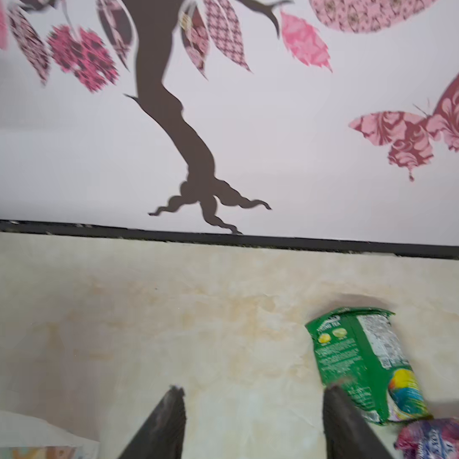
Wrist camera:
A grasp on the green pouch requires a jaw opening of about 11.4 cm.
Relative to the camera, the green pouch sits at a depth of 37.3 cm.
